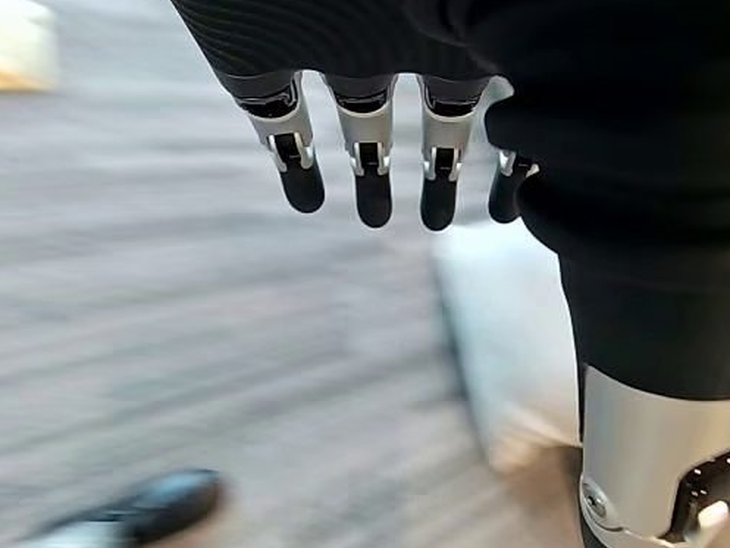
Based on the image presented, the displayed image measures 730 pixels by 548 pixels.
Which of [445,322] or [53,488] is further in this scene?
[445,322]

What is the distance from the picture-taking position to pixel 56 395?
1.642 ft

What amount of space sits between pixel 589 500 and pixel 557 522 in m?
0.848

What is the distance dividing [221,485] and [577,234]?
1.920ft

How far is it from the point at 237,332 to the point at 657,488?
1.875ft

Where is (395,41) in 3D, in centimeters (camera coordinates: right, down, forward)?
(0.6, -4.0, 8.2)

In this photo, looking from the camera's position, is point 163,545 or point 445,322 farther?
point 445,322

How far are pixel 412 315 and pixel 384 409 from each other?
0.152 m

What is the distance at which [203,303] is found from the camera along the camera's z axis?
0.585m

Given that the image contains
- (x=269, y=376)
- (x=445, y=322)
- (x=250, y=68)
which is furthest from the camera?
(x=445, y=322)

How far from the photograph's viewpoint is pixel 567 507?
2.534ft

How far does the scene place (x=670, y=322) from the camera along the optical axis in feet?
0.159

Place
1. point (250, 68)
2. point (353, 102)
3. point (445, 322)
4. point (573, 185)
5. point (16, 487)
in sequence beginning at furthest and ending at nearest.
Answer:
point (445, 322)
point (16, 487)
point (353, 102)
point (250, 68)
point (573, 185)

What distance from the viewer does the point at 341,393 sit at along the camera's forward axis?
632 millimetres

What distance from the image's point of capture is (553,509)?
2.476ft

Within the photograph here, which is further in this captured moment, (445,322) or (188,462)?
(445,322)

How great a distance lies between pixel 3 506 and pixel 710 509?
59.7cm

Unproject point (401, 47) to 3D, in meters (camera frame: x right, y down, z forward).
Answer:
(0.007, -0.039, 0.083)

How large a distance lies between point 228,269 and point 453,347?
36.4cm

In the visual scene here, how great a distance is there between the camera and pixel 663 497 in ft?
0.197

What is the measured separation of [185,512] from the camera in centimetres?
50.9

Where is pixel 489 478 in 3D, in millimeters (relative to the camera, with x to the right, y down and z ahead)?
(204, 334, 708)

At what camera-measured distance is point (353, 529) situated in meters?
0.594
